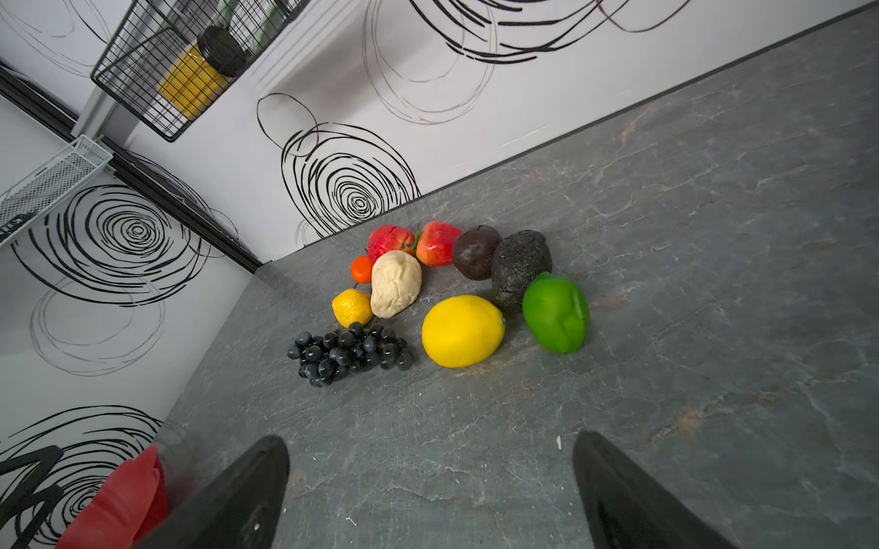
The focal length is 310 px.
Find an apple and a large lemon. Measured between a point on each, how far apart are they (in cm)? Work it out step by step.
Apple: pixel (437, 237), depth ~ 40.4 cm
Large lemon: pixel (462, 330), depth ~ 28.1 cm
Gap across the image ~ 9.5 cm
Depth gap = 40.4 - 28.1 = 12.3 cm
Distance = sqrt(gap across the image**2 + depth gap**2) = sqrt(9.5**2 + 12.3**2) = 15.5 cm
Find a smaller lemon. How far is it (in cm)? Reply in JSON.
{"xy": [352, 309], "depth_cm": 42.1}
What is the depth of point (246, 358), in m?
0.588
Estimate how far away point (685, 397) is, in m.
0.212
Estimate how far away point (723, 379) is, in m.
0.207
